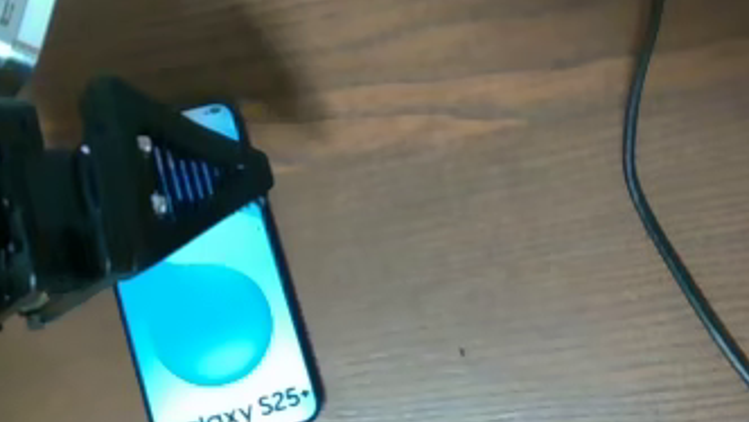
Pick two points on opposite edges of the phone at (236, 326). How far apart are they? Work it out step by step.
True span ≈ 7.5 cm
Endpoints: (134, 357), (296, 309)
Apparent span = √((296 - 134)² + (357 - 309)²) = 169 px
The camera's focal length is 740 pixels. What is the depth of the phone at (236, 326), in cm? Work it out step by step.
Distance from the camera = focal length · true span / apparent span = 740 · 7.5 / 169 = 32.8 cm
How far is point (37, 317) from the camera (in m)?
0.315
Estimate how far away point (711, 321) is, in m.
0.293
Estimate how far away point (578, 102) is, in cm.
31.2
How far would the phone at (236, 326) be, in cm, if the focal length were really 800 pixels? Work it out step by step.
Distance from the camera = focal length · true span / apparent span = 800 · 7.5 / 169 = 35.5 cm
